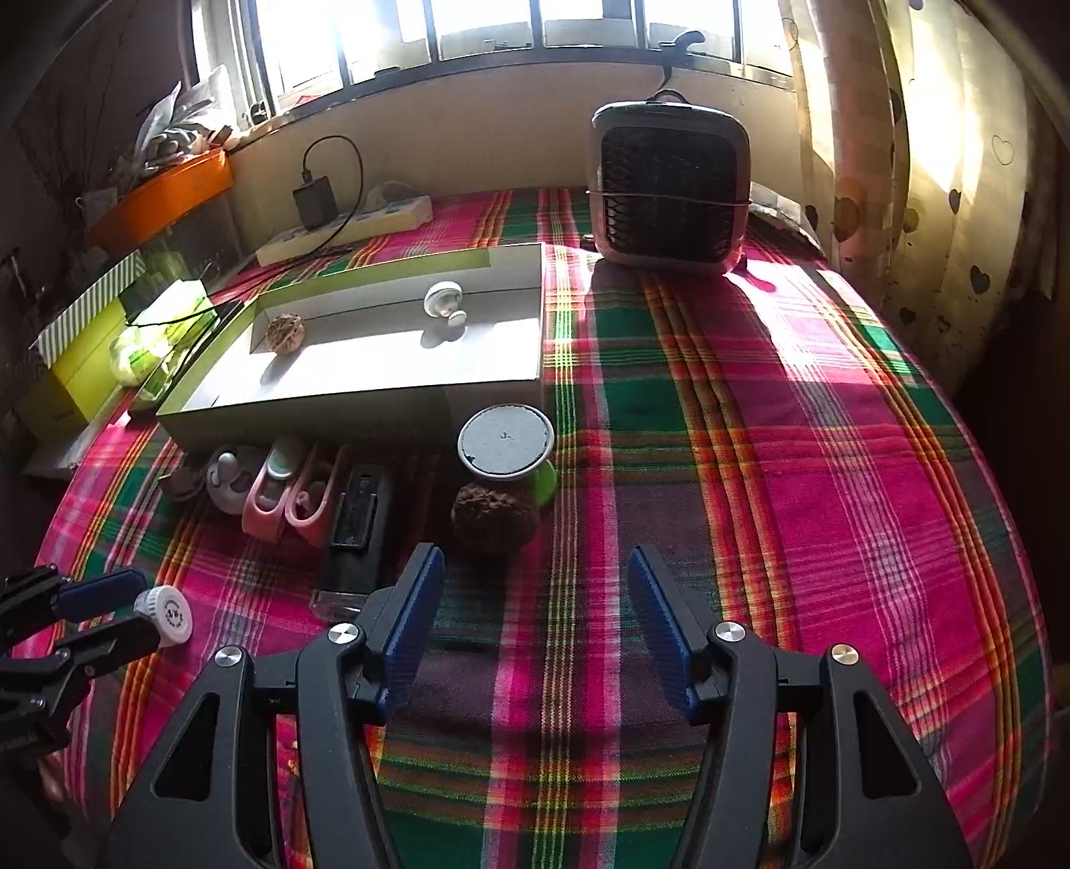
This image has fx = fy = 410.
Do you know how wide the brown walnut is? Round it.
=> 3 cm
Out of the white knob and the open white box, which one is the farther away?
=> the white knob
Hey, which is nearer the camera, the brown walnut or the small fan?
=> the brown walnut
Depth to the round grey-lidded tin, please. Round it.
=> 14 cm
